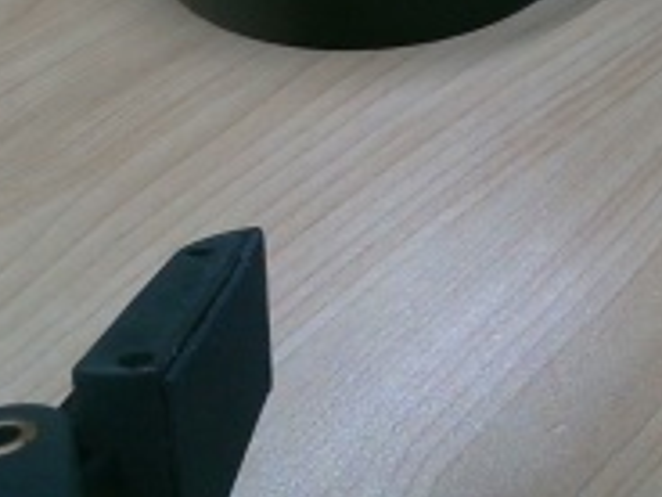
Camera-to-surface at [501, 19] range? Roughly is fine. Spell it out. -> Two hundred thirty-six millimetres
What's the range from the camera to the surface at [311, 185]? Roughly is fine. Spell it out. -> One hundred ninety-nine millimetres
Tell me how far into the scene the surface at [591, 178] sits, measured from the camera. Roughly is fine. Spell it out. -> One hundred ninety millimetres
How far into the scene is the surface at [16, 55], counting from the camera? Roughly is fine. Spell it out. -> Two hundred forty-nine millimetres
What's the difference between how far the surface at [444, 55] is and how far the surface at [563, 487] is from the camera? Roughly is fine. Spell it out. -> Eighty-nine millimetres
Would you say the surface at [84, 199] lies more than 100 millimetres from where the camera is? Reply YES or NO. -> YES
